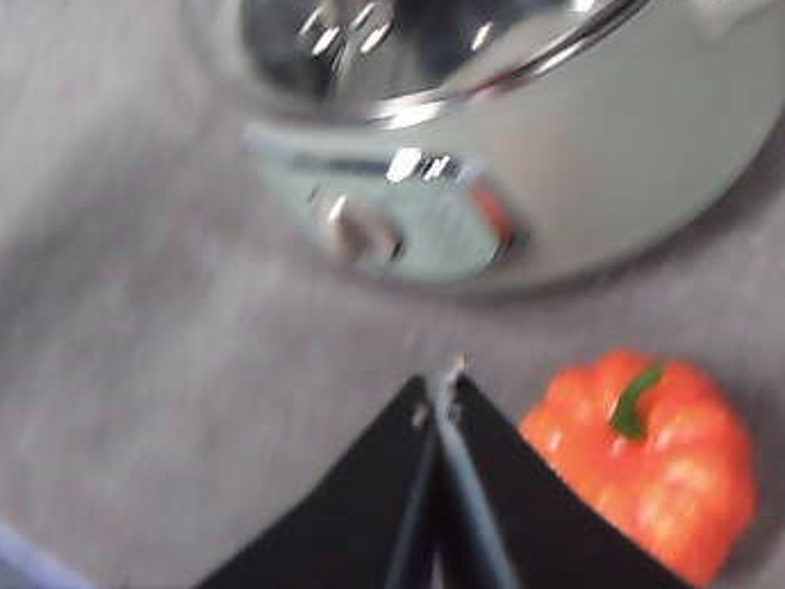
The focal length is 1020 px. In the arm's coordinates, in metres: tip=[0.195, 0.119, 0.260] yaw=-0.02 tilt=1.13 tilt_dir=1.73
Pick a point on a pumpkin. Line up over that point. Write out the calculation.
Pumpkin: pixel (651, 453)
Spot straight below the gripper: below the image
Offset right in the image: about 0.000 m
Offset up in the image: about 0.092 m
Image right, in the arm's axes = (cos(yaw), sin(yaw)) = (cos(-0.02), sin(-0.02)) = (1.000, -0.020)
Image up, in the arm's axes = (-sin(yaw), cos(yaw)) = (0.020, 1.000)
Move = offset right * image right + offset up * image up = 0.000 * (1.000, -0.020) + 0.092 * (0.020, 1.000) = (0.002, 0.092) m
Goal = tip + move = (0.195, 0.119) + (0.002, 0.092) = (0.197, 0.211) m
Length of the move = sqrt(0.002^2 + 0.092^2) = 0.092 m
Lined up to begin with (within 0.02 m)? 0.092 >= 0.02, so no
